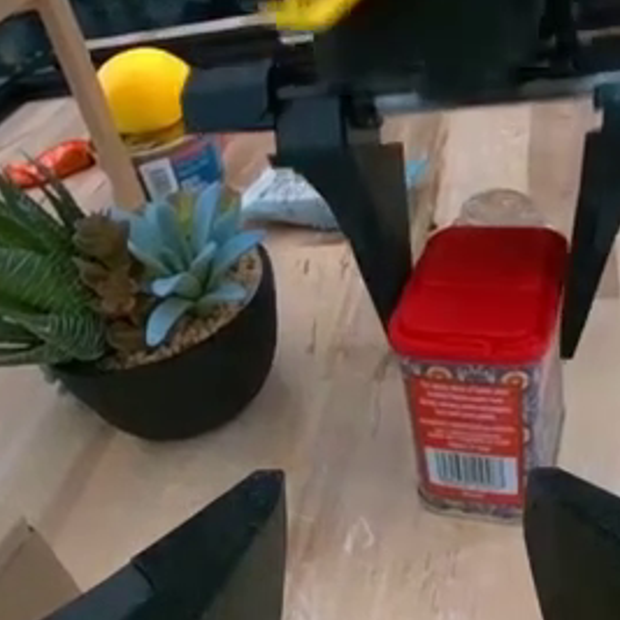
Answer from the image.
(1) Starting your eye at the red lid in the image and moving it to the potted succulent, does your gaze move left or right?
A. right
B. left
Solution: B. left
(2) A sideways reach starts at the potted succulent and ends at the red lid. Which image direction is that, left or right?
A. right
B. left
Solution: A. right
